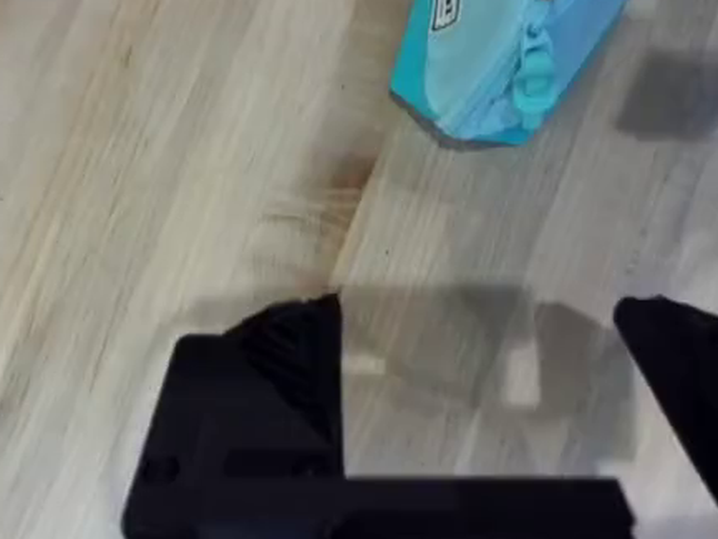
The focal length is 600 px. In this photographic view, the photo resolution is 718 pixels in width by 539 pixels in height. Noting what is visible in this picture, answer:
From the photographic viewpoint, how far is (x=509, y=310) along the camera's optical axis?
304 millimetres

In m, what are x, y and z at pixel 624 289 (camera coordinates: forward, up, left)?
(0.304, -0.010, -0.132)

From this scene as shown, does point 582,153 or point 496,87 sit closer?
point 496,87

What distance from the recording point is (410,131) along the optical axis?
315mm

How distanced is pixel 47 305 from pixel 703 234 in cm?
33.6

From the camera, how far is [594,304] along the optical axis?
304 mm

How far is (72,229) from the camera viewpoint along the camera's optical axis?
0.313 metres

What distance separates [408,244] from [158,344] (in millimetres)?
137

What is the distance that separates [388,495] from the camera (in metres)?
0.104

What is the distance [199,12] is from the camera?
325 mm

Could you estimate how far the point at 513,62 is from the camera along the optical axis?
0.240 meters

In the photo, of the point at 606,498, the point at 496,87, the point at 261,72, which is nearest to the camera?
the point at 606,498

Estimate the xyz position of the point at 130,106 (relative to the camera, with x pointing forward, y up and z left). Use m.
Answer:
(0.320, 0.087, 0.123)

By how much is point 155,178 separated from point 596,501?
0.274 metres

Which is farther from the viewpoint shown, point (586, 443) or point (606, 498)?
point (586, 443)

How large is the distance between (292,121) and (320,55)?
3.9 centimetres

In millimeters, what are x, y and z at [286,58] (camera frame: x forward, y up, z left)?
(321, 112, 39)

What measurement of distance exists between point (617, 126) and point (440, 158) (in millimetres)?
92

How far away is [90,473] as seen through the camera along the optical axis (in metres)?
0.299

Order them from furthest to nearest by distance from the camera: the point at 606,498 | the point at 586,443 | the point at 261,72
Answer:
1. the point at 261,72
2. the point at 586,443
3. the point at 606,498

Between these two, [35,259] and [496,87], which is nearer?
[496,87]

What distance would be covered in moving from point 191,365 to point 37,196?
21.7 cm

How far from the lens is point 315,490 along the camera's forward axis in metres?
0.108
